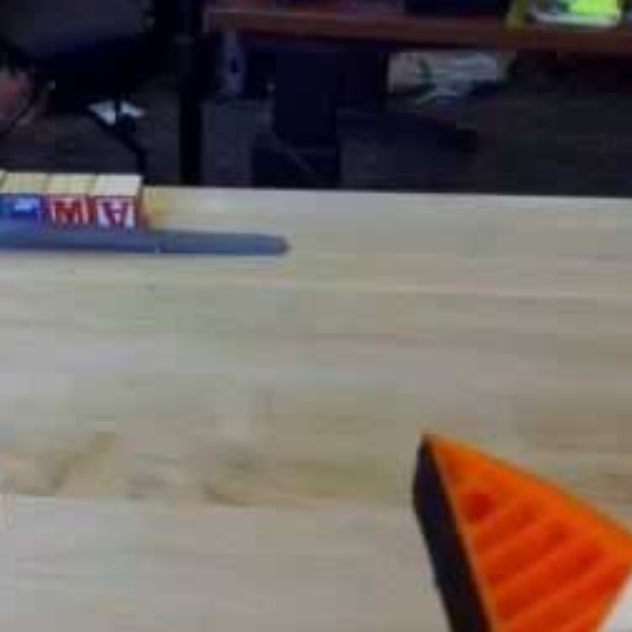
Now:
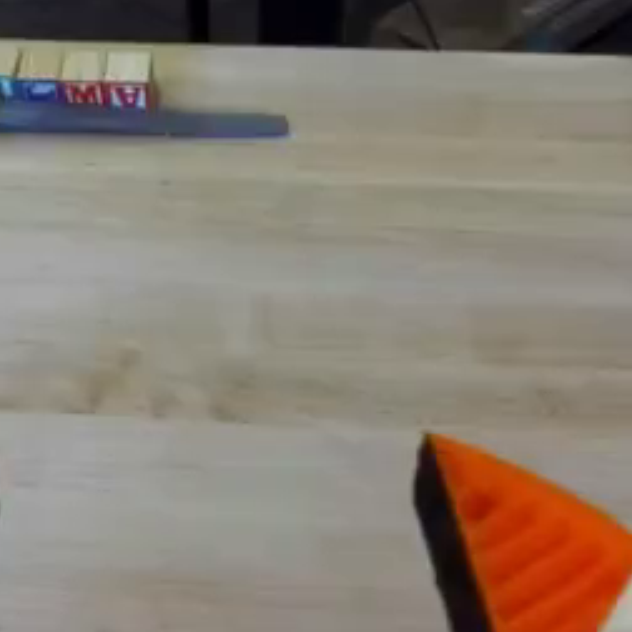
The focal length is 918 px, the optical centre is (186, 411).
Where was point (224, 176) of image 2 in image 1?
[217, 283]
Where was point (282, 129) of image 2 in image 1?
[279, 247]
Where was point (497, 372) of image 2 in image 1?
[553, 457]
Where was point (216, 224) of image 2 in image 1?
[209, 322]
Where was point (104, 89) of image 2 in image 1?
[90, 203]
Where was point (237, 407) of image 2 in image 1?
[234, 490]
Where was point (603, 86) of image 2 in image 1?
[615, 218]
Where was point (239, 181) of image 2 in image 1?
[234, 287]
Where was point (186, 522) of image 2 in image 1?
[169, 615]
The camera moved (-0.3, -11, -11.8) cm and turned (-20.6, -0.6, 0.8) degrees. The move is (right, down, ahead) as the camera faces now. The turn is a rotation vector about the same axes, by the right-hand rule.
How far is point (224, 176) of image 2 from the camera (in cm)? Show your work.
Same point in image 1: (217, 283)
Lens distortion: small
With the camera's turn undone = (217, 283) rotated by (20.6, 0.6, -0.8) degrees = (227, -89)
Shift in y = -89 - 176 = -265 px
Pixels from centre = -89 - 411 = -500 px
Depth = (focal length * move down - pixels from centre * move ahead) / shift = (918 * (-11) - (-500) * (-11.8)) / (-265) = (-10098 - 5900) / (-265) = -15998 / (-265) = 60.4 cm
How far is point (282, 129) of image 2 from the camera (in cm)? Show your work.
Same point in image 1: (279, 247)
Lens distortion: small
With the camera's turn undone = (279, 247) rotated by (20.6, 0.6, -0.8) degrees = (298, -137)
Shift in y = -137 - 129 = -266 px
Pixels from centre = -137 - 411 = -548 px
Depth = (focal length * move down - pixels from centre * move ahead) / shift = (918 * (-11) - (-548) * (-11.8)) / (-266) = (-10098 - 6466.4) / (-266) = -16564.4 / (-266) = 62.3 cm
